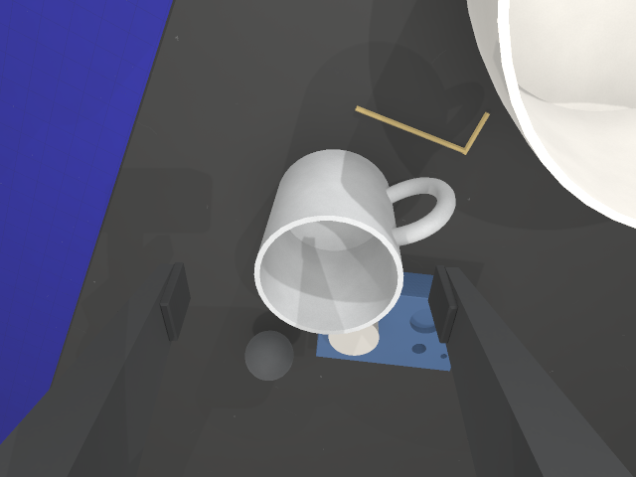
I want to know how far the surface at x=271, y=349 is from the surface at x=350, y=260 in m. 0.100 metres
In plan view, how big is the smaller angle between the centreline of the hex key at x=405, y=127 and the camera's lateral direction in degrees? 20 deg
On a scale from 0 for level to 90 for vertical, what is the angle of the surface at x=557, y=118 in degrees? 81 deg
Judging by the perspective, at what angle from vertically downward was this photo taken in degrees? 33 deg
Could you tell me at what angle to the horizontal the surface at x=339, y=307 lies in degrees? 90 deg
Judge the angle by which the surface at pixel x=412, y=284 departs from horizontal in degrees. 90 deg
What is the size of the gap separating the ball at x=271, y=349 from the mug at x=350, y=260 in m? 0.081 metres
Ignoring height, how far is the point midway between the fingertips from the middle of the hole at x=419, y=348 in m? 0.188 metres
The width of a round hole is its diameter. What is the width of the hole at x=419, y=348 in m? 0.011 metres
